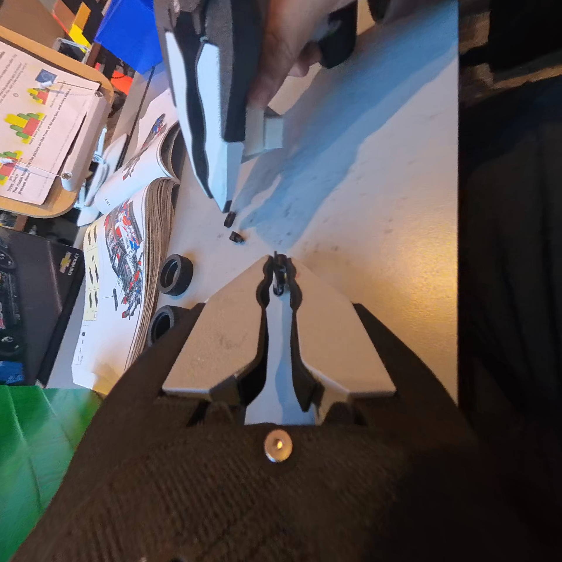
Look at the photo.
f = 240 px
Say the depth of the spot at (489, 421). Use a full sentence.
The range from the camera to the spot at (489, 421) is 163 mm.
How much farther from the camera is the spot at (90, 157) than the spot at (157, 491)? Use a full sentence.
The spot at (90, 157) is farther from the camera than the spot at (157, 491) by 413 mm.
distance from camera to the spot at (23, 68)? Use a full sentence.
The depth of the spot at (23, 68) is 431 mm.
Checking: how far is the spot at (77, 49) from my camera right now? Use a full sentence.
The estimated depth of the spot at (77, 49) from the camera is 1501 mm.
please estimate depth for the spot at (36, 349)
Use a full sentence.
The estimated depth of the spot at (36, 349) from the camera is 454 mm.
